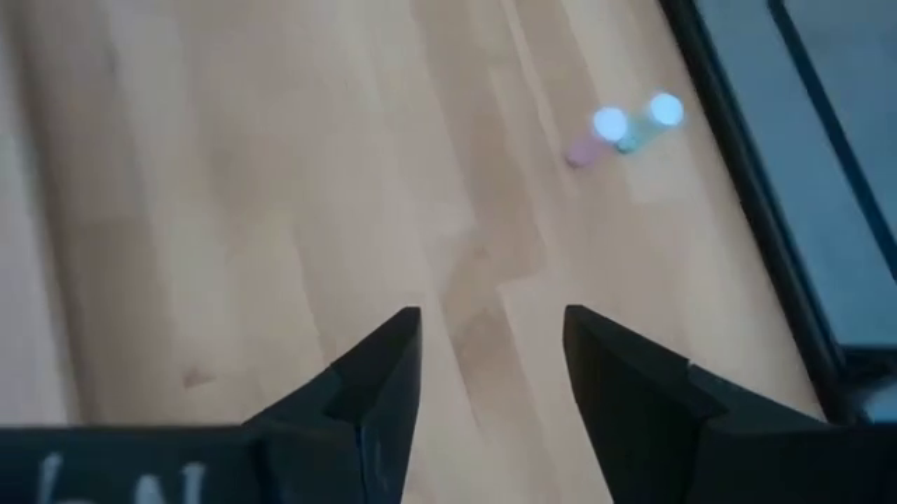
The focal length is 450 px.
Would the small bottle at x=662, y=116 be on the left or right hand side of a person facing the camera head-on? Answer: left
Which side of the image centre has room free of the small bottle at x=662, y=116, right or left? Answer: left
